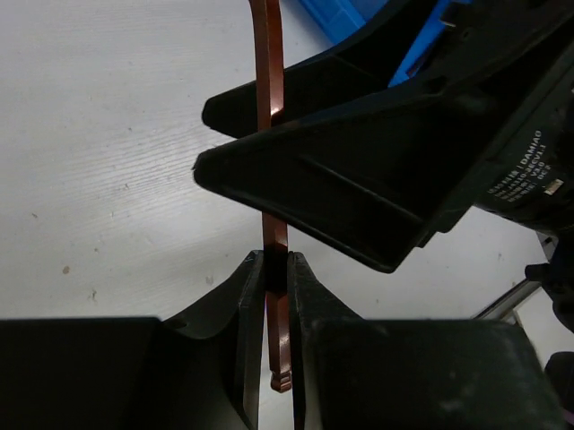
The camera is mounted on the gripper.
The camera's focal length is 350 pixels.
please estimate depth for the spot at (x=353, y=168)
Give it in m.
0.116m
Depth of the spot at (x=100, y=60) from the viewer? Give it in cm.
29.9cm
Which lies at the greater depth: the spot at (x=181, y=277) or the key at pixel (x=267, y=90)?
The spot at (x=181, y=277)
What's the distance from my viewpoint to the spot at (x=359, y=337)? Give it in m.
0.033m
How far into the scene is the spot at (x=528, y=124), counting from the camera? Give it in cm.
10.3cm
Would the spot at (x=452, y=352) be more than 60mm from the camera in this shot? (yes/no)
No
